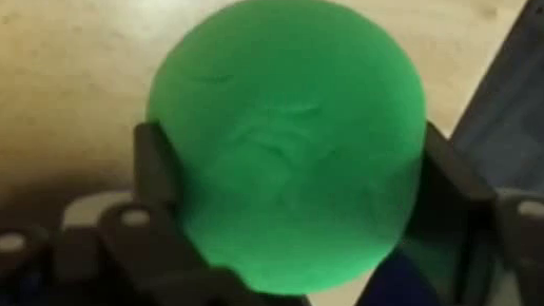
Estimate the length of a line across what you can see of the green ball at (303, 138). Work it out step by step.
Real size ≈ 4.9 cm
Edges: (183, 178), (425, 99)
Apparent size = √((425 − 183)² + (178 − 99)²) = 255 px
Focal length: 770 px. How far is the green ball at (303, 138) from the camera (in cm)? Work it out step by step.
Distance from the camera = focal length × real size ÷ apparent size = 770 × 4.9 ÷ 255 = 14.8 cm
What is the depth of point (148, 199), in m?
0.135
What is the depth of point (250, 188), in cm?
14.2
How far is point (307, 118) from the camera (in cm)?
14.3
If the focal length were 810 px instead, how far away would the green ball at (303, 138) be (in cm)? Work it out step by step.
Distance from the camera = focal length × real size ÷ apparent size = 810 × 4.9 ÷ 255 = 15.6 cm
